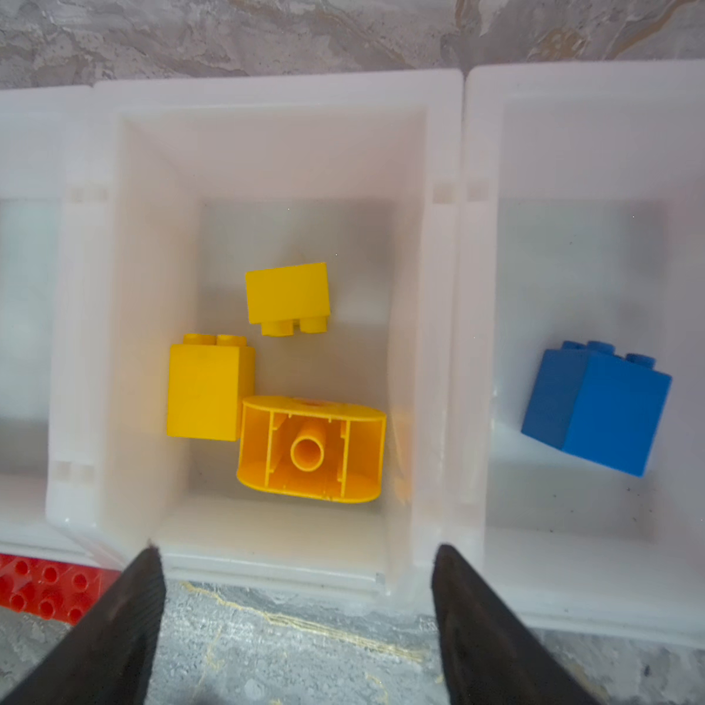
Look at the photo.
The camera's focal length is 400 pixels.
Side of the gripper the small blue brick located at column 598, row 395 is on (as seen in the image): right
Carrying the yellow lego located at column 289, row 295 to the small blue brick located at column 598, row 395 means a horizontal move to the right in the frame.
